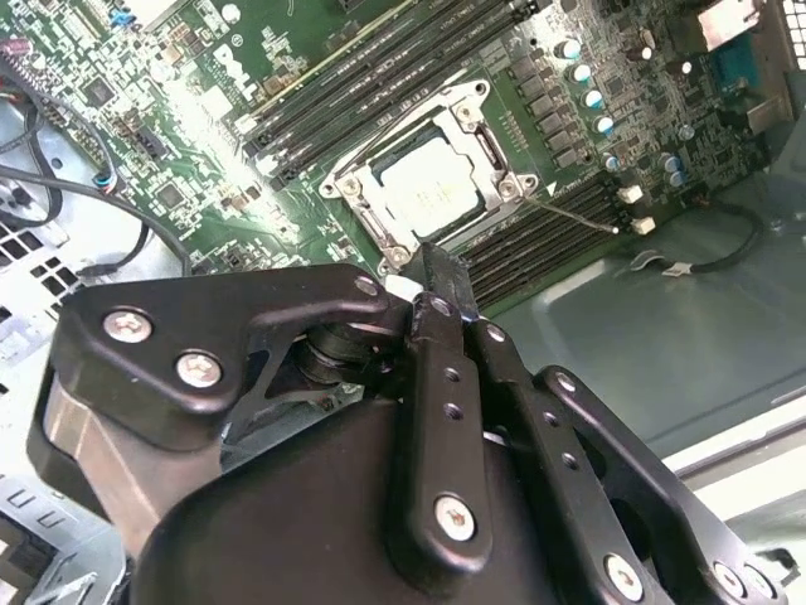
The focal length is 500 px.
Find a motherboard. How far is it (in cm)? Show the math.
Pixel: (524, 135)
Opposite edges: (115, 157), (765, 157)
Size in pixels = 765 - 115 = 650 px
True size ≈ 35.1 cm
Depth = focal length × true size / size in pixels = 500 × 35.1 / 650 = 27.0 cm
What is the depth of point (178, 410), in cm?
6.4
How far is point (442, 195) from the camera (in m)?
0.27
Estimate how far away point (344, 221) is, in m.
0.28
